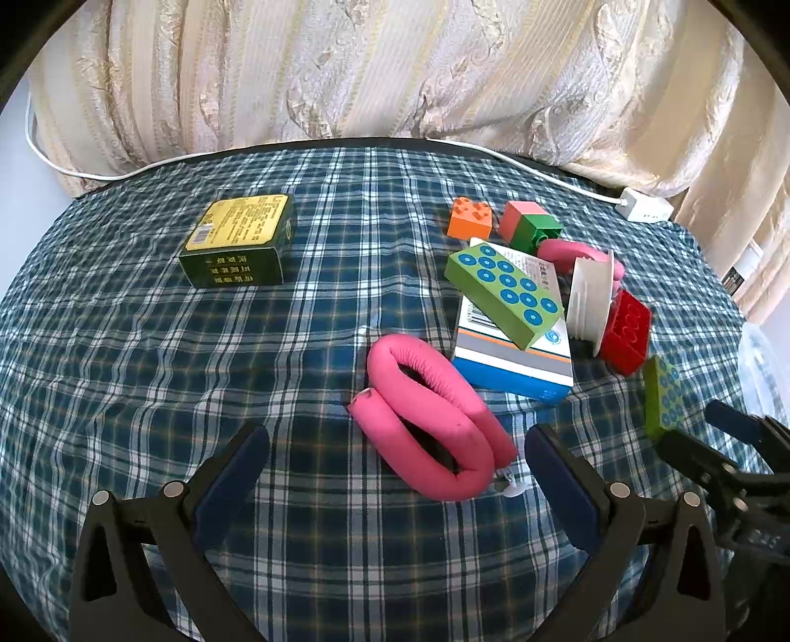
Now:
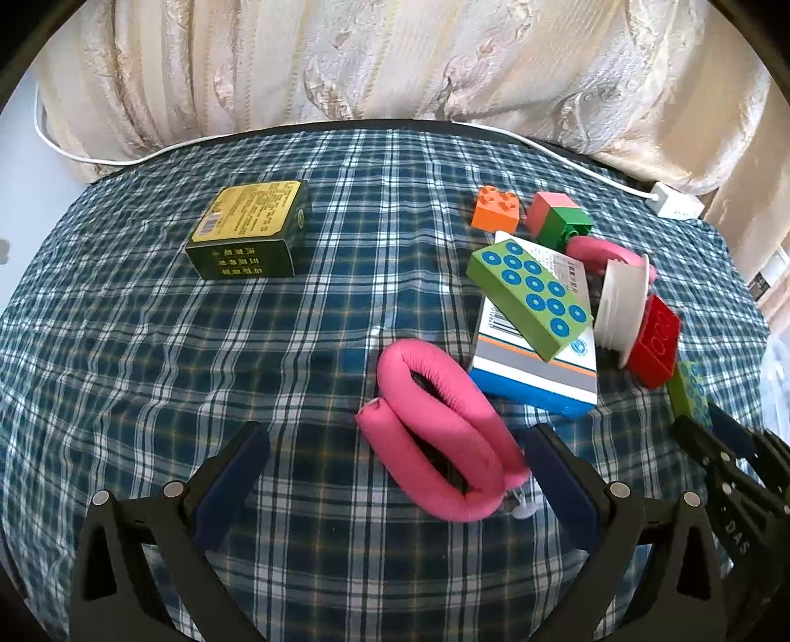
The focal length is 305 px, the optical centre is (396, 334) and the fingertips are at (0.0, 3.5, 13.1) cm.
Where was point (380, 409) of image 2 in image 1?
[371, 398]
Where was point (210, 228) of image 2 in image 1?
[203, 238]
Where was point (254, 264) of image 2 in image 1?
[245, 273]
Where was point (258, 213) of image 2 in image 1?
[249, 224]
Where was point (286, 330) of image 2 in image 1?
[277, 332]
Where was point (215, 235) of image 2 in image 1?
[208, 244]
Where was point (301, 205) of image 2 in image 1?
[289, 217]
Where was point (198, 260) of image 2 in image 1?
[191, 268]
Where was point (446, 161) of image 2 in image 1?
[422, 176]
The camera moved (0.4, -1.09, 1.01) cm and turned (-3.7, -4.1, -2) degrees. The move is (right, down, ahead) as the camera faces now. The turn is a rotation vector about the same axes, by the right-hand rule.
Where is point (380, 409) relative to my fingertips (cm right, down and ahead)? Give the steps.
Match in image 1: (371, 398)
Lens distortion: small
Corrected for the turn = (371, 398) rotated by (3.7, 4.1, 2) degrees = (391, 377)
Parallax in y = 377 - 409 = -32 px
Pixels from centre = 377 - 334 = 43 px
Depth = (focal length * move down - pixels from centre * move ahead) / parallax = (305 * (-1.09) - 43 * 1.01) / (-32) = (-332.45 - 43.43) / (-32) = -375.88 / (-32) = 11.7 cm
Right of the camera = (x - centre x) * depth / focal length = (380 - 396) * 11.7 / 305 = -0.6 cm
Down from the camera = (y - centre y) * depth / focal length = (409 - 334) * 11.7 / 305 = 2.9 cm
From the fingertips = (right, down, depth) - fingertips = (-0.6, 2.9, 11.7) - (0.0, 3.5, 13.1) = (-0.6, -0.6, -1.4) cm
If I closed now, would that point be between the fingertips? yes
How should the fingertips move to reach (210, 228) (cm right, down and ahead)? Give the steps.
Match in image 1: (203, 238)
Lens distortion: too large to triangulate
Depth by eye: about 14.7 cm
Right of the camera: about -10.9 cm
Down from the camera: about -6.2 cm
From the fingertips = (right, down, depth) - fingertips = (-10.9, -6.2, 14.7) - (0.0, 3.5, 13.1) = (-10.9, -9.7, 1.6) cm
If I closed now, would that point be between the fingertips? no
